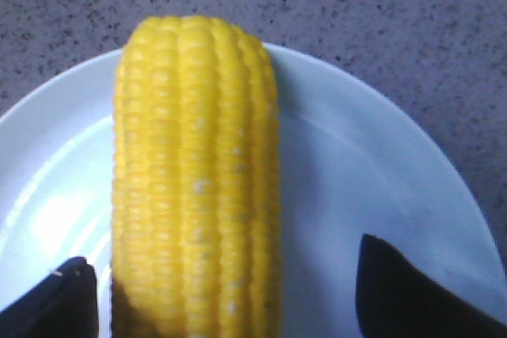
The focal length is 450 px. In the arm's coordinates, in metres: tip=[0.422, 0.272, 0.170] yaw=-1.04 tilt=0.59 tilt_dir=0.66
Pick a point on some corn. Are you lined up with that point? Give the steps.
Corn: at (197, 315)
Going straight down, the gripper lands at: (232, 287)
Offset right in the image ≈ -0.009 m
Offset up in the image ≈ -0.007 m
Image right, in the arm's axes = (cos(yaw), sin(yaw)) = (cos(-1.04), sin(-1.04)) = (0.506, -0.862)
Image up, in the arm's axes = (-sin(yaw), cos(yaw)) = (0.862, 0.506)
Move = offset right · image right + offset up · image up = -0.009 · (0.506, -0.862) + (-0.007) · (0.862, 0.506) = (-0.011, 0.004) m
New position = tip + move = (0.422, 0.272) + (-0.011, 0.004) = (0.411, 0.276) m
Distance to move = √((-0.011)² + 0.004²) = 0.012 m
Lined up (within 0.02 m)? 0.012 < 0.02, so yes
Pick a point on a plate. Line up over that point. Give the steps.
Plate: at (23, 206)
Going straight down, the gripper lands at: (232, 287)
Offset right in the image ≈ -0.078 m
Offset up in the image ≈ 0.027 m
Image right, in the arm's axes = (cos(yaw), sin(yaw)) = (cos(-1.04), sin(-1.04)) = (0.506, -0.862)
Image up, in the arm's axes = (-sin(yaw), cos(yaw)) = (0.862, 0.506)
Move = offset right · image right + offset up · image up = -0.078 · (0.506, -0.862) + 0.027 · (0.862, 0.506) = (-0.016, 0.081) m
New position = tip + move = (0.422, 0.272) + (-0.016, 0.081) = (0.406, 0.353) m
Distance to move = √((-0.016)² + 0.081²) = 0.083 m
Lined up before moving (within 0.02 m)? 0.083 ≥ 0.02, so no
